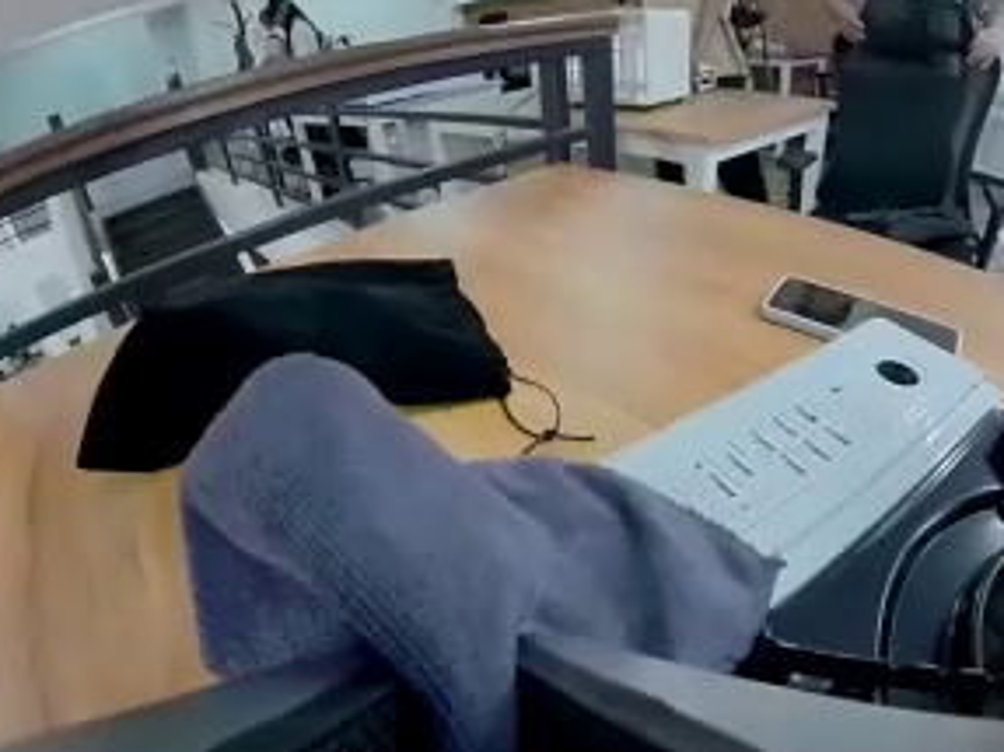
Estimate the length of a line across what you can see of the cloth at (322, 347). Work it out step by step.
Actual span ~ 28.3 cm
Opposite edges: (99, 394), (476, 315)
Apparent span = sqrt((476 - 99)**2 + (394 - 315)**2) = 385 px
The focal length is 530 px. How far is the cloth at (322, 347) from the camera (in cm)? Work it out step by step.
Depth = focal length * actual span / apparent span = 530 * 28.3 / 385 = 39.0 cm
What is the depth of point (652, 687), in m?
0.074
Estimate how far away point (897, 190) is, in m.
1.216
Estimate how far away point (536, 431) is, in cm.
33.8
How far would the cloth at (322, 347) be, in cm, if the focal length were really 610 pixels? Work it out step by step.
Depth = focal length * actual span / apparent span = 610 * 28.3 / 385 = 44.8 cm
